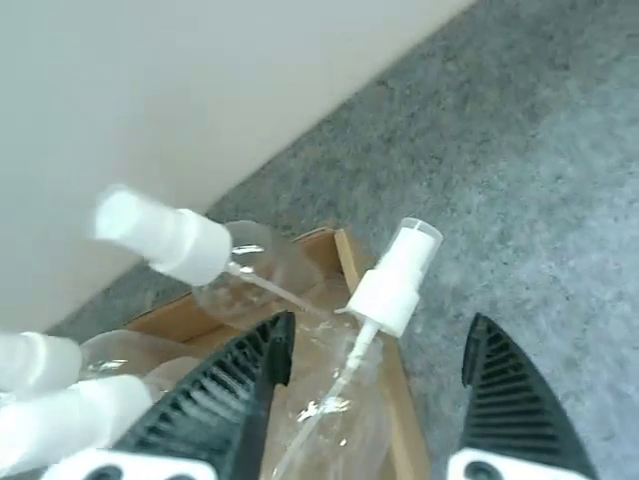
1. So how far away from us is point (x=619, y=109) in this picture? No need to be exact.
22 cm
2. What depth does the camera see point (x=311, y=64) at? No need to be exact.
28 cm
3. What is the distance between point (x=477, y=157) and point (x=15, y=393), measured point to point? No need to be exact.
23 cm
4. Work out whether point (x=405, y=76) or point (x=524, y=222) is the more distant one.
point (x=405, y=76)
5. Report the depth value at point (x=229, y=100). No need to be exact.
27 cm
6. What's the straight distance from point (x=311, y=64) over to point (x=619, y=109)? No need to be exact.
17 cm
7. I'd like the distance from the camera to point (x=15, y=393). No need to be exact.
14 cm
